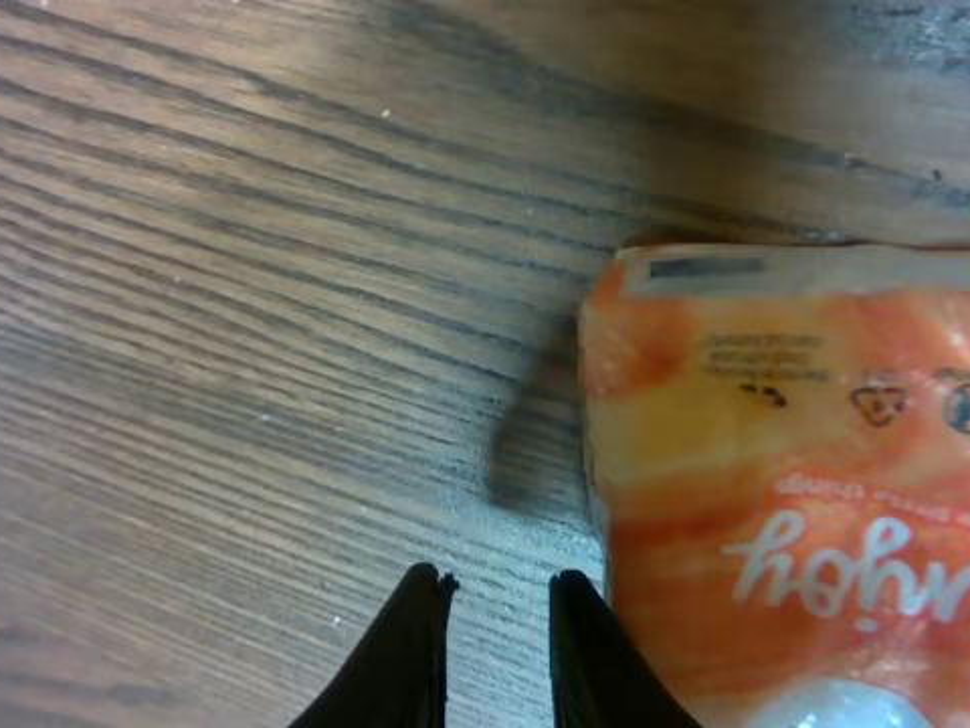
With depth held fixed, what translation aligns the gripper with the packet? Answer: 35 mm to the right; 41 mm up
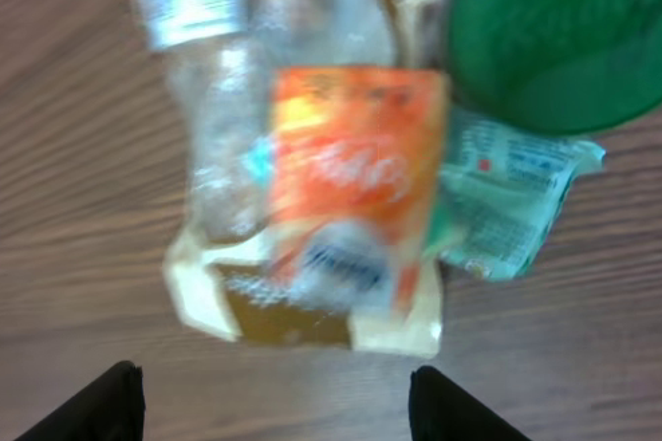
With depth held fixed, what translation aligns the gripper with the orange pouch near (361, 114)? Answer: 22 mm to the right; 48 mm up
